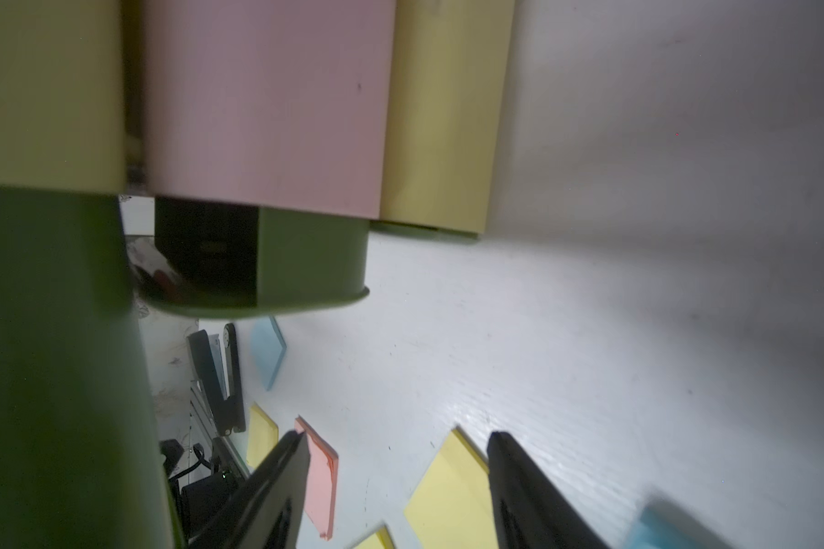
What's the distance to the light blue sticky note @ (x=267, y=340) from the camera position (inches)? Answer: 15.0 inches.
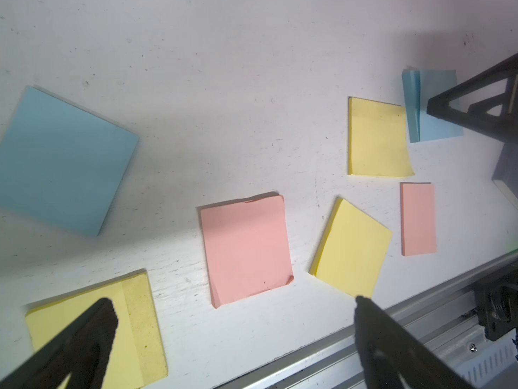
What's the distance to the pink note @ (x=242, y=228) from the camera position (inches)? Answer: 8.1 inches.
